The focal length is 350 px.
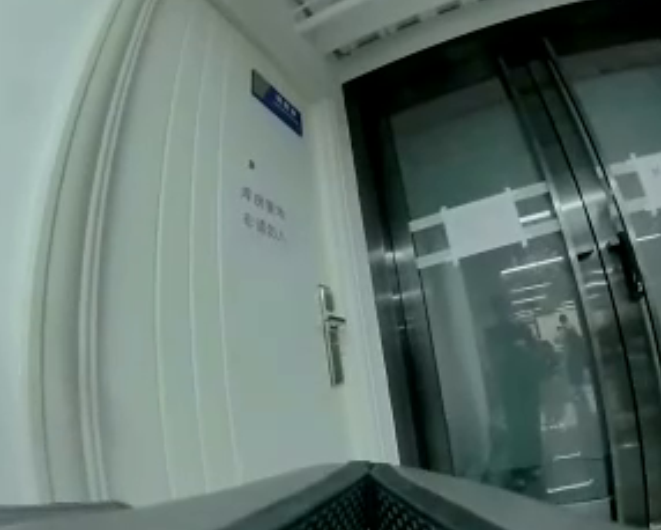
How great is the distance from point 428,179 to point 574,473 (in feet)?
4.684

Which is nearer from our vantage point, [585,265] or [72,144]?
[72,144]

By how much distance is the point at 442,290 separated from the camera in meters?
1.442

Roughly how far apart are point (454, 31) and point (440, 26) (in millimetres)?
94

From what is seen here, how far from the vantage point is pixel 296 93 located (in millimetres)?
1379

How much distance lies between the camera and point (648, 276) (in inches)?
39.24

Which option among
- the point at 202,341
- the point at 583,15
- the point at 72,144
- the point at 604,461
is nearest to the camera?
the point at 72,144

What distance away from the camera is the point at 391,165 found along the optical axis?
1690 mm

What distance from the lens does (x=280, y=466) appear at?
77.4 centimetres

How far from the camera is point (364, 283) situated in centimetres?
138.5

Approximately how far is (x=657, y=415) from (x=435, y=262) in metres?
1.107

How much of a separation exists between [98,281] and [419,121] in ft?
5.218

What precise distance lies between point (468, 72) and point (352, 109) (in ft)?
2.075

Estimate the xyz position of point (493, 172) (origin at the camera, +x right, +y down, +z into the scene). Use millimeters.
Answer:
(716, -425, 1429)

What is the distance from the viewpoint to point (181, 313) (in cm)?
68.1

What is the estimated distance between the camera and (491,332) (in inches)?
51.29

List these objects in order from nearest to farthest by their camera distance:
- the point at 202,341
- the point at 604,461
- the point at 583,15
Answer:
1. the point at 202,341
2. the point at 604,461
3. the point at 583,15

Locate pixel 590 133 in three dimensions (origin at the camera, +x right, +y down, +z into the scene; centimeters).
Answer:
(108.4, -58.7, 119.9)

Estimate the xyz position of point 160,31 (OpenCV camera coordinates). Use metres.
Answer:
(-0.445, -0.591, 0.782)

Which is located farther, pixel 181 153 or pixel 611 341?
pixel 611 341

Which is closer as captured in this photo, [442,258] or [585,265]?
[585,265]

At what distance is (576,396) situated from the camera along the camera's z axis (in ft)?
3.539

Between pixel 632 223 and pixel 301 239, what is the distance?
1.278 m
